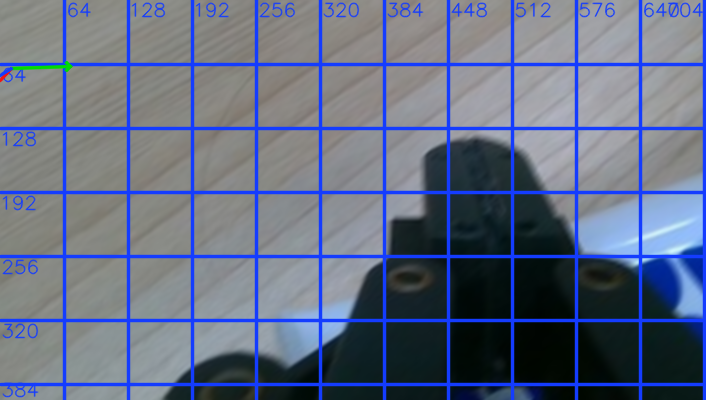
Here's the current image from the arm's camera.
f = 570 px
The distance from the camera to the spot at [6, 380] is 130 millimeters.
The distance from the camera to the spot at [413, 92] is 142 millimeters.
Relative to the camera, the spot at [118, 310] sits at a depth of 133 millimeters.
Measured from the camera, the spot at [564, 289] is 68 millimeters away.
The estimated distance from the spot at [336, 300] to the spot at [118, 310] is 48 millimeters.
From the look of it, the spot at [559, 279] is 69 millimeters from the camera.
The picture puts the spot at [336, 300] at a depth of 128 millimeters.
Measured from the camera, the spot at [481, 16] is 147 millimeters away.
